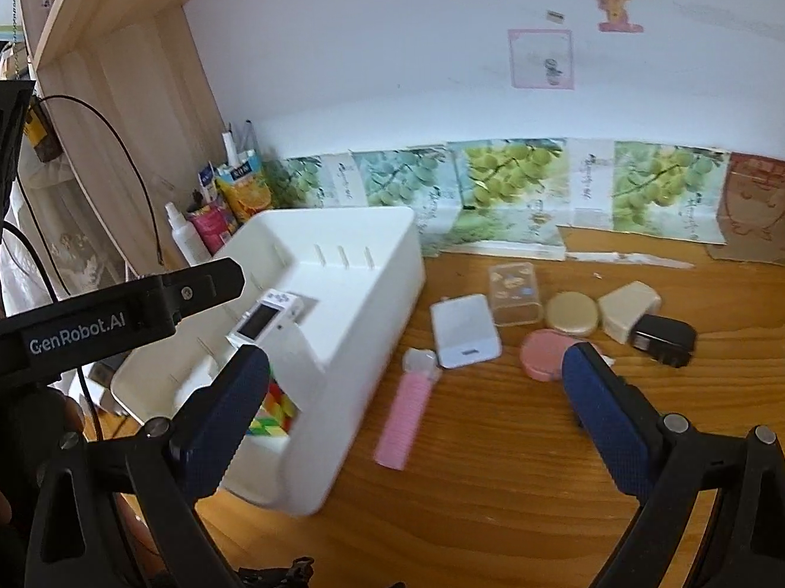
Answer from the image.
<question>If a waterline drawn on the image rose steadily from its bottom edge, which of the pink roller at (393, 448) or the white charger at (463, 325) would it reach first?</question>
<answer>the pink roller</answer>
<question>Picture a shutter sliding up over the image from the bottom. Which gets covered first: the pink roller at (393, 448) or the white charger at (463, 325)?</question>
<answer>the pink roller</answer>
